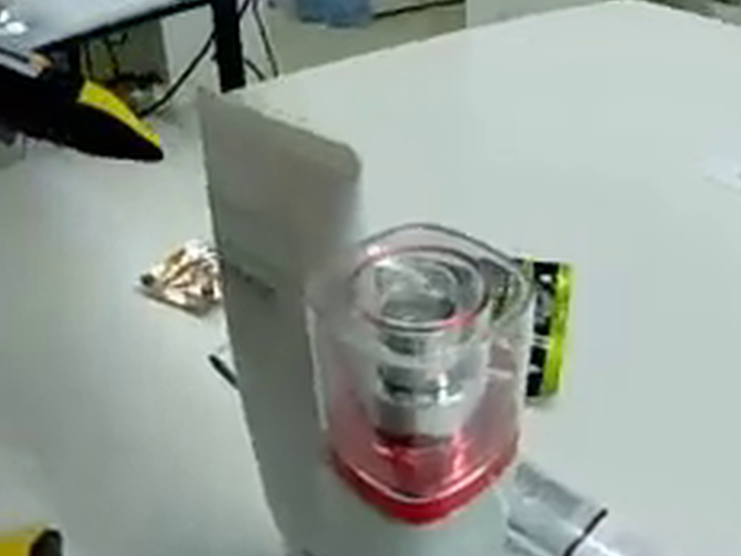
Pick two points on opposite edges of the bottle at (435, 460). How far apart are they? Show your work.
Physical size ≈ 4.2 cm
Edges: (327, 460), (515, 460)
Size in pixels = 515 - 327 = 188 px
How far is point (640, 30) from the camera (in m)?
0.93
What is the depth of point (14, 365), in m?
0.34
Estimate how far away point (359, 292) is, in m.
0.13
